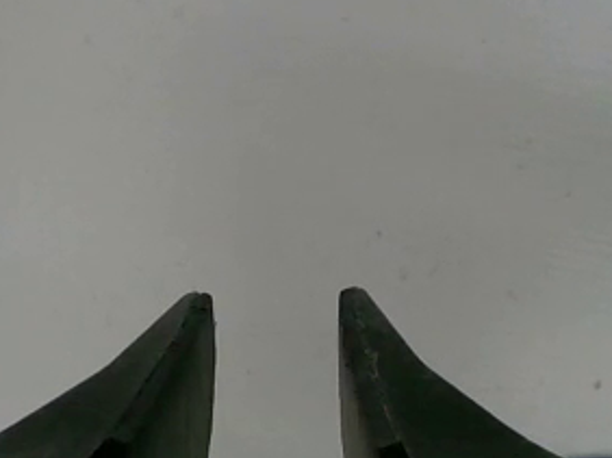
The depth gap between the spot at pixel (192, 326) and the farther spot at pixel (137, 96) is 25 centimetres.
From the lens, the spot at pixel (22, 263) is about 42 centimetres away.
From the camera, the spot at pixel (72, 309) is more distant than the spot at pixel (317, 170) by 6 centimetres.
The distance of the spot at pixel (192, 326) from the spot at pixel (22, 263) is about 31 centimetres.
